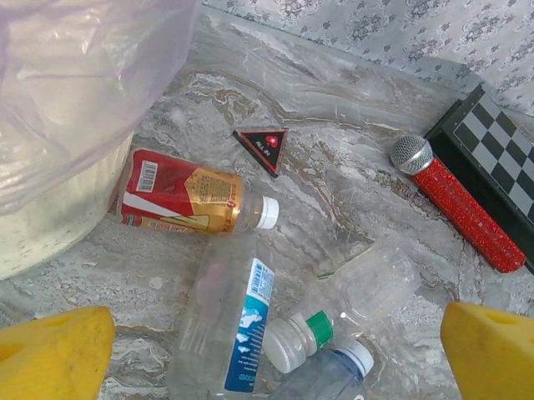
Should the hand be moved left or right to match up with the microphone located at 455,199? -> Right, as far as I can tell.
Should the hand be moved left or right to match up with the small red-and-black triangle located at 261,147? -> Left, as far as I can tell.
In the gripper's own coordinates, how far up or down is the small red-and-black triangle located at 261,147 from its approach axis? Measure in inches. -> Go 1.2 inches down.
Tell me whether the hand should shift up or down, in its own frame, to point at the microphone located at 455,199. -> It's down.
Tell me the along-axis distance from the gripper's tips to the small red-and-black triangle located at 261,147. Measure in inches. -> That'd be 11.2 inches.
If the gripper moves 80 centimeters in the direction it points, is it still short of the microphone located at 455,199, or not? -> no
